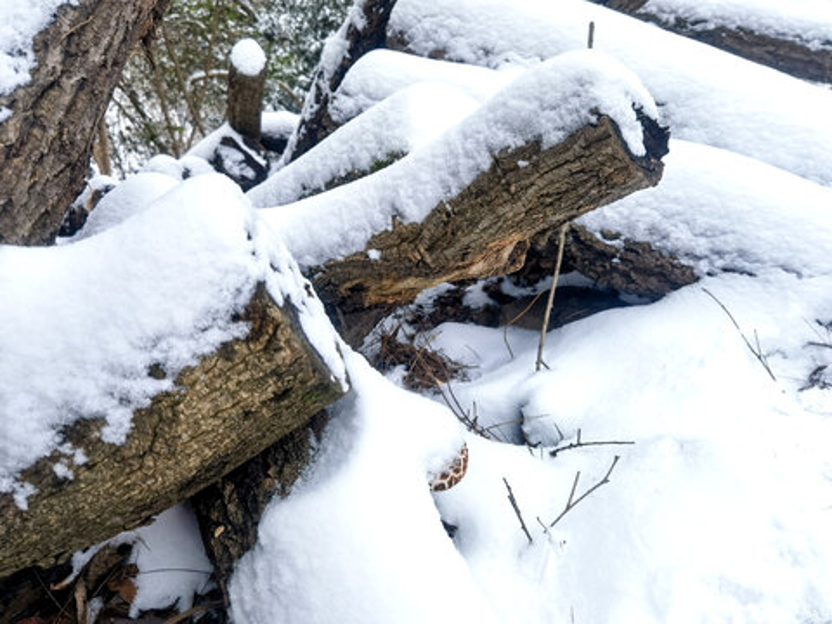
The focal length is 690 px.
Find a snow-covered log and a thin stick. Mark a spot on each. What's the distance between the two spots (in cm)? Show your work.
Snow-covered log: at (482, 188), depth ~ 72.5 cm
Thin stick: at (552, 295), depth ~ 93.8 cm
Difference across the image ~ 15.8 cm
Depth difference = 93.8 - 72.5 = 21.3 cm
Straight-line distance = sqrt(difference across the image**2 + depth difference**2) = sqrt(15.8**2 + 21.3**2) = 26.5 cm
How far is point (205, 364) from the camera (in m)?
0.54
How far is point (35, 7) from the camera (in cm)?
64.1
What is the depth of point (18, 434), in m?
0.51
